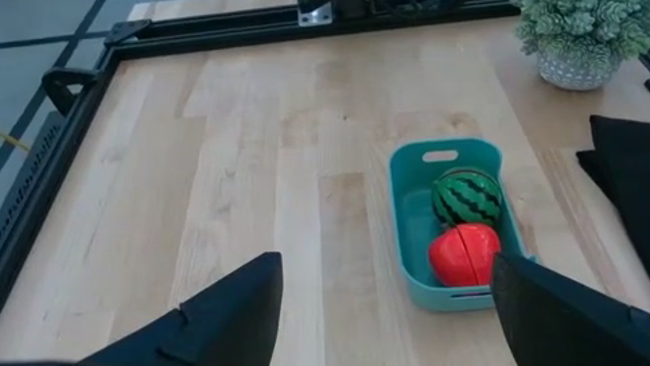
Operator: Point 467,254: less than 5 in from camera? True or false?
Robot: false
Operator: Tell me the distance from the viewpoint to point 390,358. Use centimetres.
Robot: roughly 33.4 cm
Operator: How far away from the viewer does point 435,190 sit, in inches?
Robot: roughly 15.1 in
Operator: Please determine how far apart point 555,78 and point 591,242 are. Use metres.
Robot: roughly 0.221 m
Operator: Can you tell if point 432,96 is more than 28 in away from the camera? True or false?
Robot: false
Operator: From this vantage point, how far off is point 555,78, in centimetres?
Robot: roughly 50.4 cm
